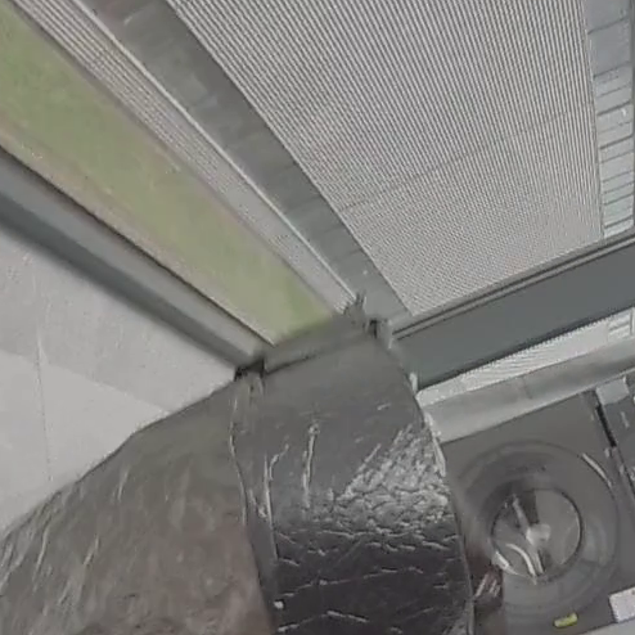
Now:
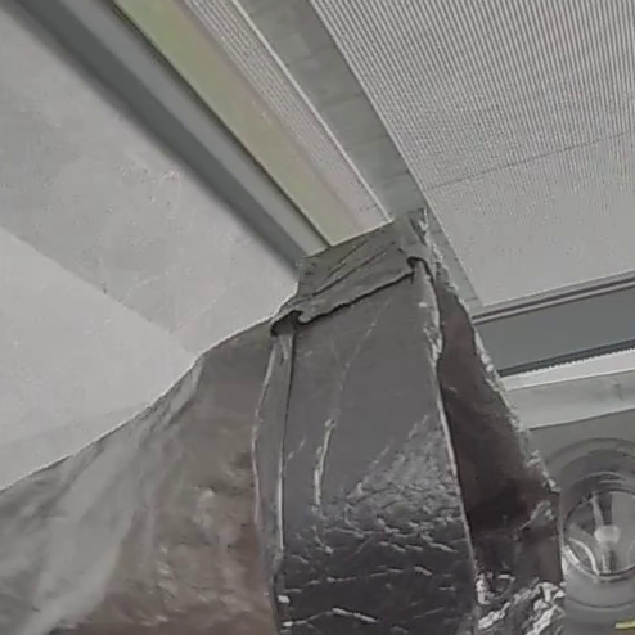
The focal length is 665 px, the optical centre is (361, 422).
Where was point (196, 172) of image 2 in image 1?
[52, 251]
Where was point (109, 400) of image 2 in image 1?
out of view
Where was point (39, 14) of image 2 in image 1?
out of view
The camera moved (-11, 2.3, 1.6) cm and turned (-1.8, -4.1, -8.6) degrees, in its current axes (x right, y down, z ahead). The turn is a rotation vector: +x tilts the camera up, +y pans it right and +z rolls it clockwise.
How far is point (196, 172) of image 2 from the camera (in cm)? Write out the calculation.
In image 1: (52, 251)
Lens distortion: too large to triangulate
Depth ≈ 97.5 cm
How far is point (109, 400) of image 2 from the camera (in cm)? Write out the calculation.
In image 1: out of view, so can't triangulate
Depth ≈ 72.9 cm
